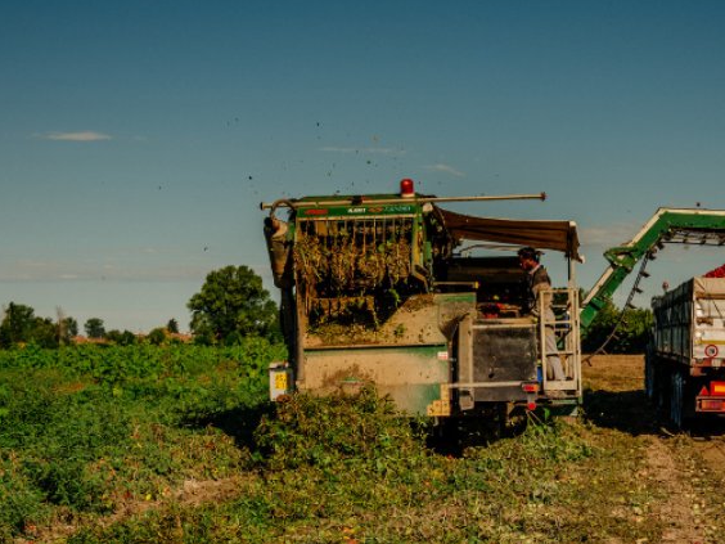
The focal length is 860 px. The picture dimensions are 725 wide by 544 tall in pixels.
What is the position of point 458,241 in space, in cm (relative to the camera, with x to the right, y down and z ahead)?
(158, -50, 1420)

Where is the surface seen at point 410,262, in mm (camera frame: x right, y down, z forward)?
(616, -112, 10995)

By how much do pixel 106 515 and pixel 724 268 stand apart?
11.4 metres

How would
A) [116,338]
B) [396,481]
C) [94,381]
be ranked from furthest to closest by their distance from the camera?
[116,338] → [94,381] → [396,481]

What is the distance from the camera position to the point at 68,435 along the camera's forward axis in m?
12.2

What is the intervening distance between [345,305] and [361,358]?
0.74m

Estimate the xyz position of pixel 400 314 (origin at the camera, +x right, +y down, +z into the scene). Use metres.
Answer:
(0.51, 0.57, 11.46)

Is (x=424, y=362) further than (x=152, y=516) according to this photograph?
Yes

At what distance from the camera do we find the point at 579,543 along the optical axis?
23.8 ft

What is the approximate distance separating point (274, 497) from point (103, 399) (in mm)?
10666

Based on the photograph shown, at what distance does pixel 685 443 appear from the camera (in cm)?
1332

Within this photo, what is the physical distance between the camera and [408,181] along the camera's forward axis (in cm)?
1147

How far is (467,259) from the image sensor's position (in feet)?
47.6

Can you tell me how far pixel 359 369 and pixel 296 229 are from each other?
2012 mm

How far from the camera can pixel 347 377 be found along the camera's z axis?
37.1 ft

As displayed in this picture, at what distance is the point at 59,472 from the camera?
947 centimetres

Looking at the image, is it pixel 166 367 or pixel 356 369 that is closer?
pixel 356 369

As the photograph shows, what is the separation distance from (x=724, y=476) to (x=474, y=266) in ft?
18.1

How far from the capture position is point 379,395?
11273 mm

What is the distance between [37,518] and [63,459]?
2.13 m

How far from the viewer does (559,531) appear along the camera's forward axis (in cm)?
763

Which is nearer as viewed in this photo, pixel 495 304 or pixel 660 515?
pixel 660 515

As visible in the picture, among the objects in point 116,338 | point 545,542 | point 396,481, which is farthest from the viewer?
point 116,338
